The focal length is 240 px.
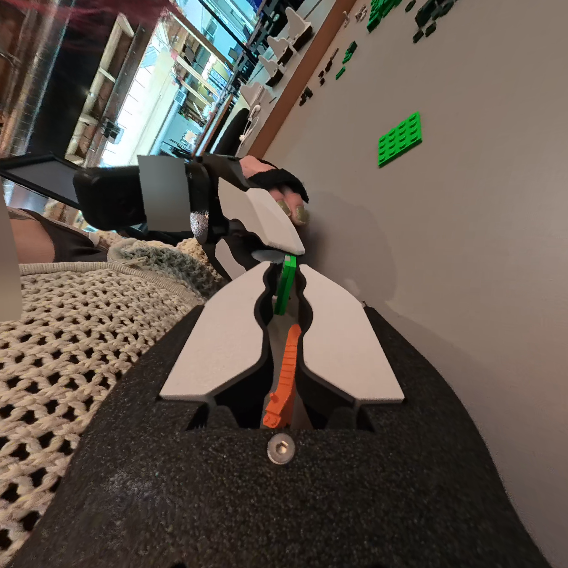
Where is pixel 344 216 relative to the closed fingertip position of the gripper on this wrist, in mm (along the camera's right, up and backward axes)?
(52, 48, -62)

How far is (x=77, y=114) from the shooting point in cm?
391.5

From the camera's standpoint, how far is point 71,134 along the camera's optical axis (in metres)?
3.971

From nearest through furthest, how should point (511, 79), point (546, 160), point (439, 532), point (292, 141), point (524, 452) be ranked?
1. point (439, 532)
2. point (524, 452)
3. point (546, 160)
4. point (511, 79)
5. point (292, 141)

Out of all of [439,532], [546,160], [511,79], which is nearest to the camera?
[439,532]

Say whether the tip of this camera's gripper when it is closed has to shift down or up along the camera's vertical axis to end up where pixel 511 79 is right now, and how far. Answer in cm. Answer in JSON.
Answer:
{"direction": "up", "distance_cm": 10.7}

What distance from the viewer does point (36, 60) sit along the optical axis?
10.112 feet

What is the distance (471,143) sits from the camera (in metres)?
0.139

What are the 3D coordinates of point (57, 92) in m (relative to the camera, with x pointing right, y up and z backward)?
(-3.392, 2.873, -3.575)

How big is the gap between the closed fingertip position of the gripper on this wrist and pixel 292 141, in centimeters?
33.7

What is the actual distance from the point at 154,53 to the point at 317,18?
6.606m

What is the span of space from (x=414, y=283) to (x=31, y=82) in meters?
5.270

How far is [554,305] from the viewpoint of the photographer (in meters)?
0.086

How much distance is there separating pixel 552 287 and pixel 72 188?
829 millimetres

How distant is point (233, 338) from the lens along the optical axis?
8.0cm

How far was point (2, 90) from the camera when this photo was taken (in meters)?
3.253

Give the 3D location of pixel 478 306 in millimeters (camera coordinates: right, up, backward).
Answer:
(85, -10, -104)

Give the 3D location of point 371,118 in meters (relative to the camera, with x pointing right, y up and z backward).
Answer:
(0.086, 0.162, -0.233)

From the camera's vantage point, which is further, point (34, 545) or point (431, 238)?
point (431, 238)

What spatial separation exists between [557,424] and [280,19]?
495.8cm

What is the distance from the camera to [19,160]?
0.555 metres

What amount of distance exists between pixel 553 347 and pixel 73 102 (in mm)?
5818

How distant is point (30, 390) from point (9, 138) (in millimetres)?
5366

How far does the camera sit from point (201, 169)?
0.626ft

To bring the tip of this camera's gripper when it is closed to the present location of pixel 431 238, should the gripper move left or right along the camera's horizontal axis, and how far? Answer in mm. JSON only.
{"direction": "right", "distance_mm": 83}

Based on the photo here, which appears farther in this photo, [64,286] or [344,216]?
[344,216]

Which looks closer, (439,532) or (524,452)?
(439,532)
